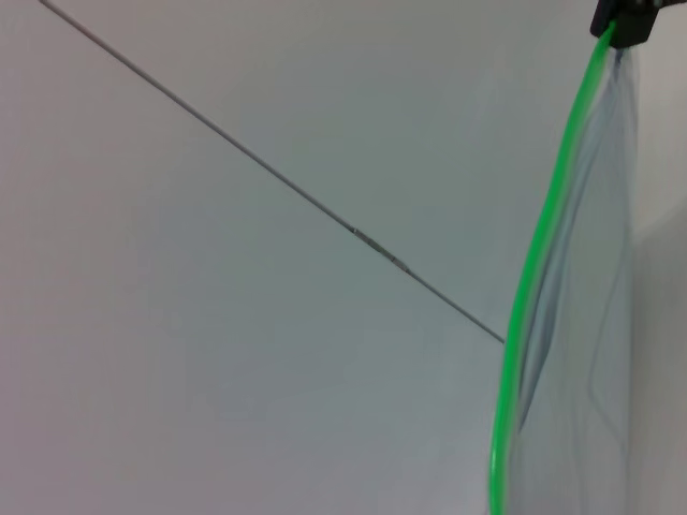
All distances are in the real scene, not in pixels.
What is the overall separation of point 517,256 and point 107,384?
0.300 m

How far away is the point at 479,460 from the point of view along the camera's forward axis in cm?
43.0

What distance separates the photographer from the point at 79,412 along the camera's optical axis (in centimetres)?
30.7

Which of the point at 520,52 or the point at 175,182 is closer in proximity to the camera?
the point at 175,182

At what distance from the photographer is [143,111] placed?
0.355 m

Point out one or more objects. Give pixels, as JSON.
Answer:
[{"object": "bag", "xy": [586, 364]}, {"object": "zipper", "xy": [525, 291]}]

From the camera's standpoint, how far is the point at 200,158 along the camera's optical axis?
36.7 cm

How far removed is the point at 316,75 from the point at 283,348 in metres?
0.172

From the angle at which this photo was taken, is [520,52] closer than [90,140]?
No

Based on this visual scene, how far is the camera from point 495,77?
49.8 centimetres

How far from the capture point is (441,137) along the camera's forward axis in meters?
0.460

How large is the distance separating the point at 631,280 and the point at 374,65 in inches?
8.66

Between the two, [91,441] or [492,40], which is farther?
[492,40]

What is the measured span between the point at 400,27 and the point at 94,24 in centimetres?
20.4

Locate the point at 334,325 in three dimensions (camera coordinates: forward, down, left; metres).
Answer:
(0.395, 0.039, 0.001)

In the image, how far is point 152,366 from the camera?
0.330 m

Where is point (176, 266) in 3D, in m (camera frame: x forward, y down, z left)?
(0.351, 0.003, 0.085)

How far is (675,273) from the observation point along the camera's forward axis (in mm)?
403
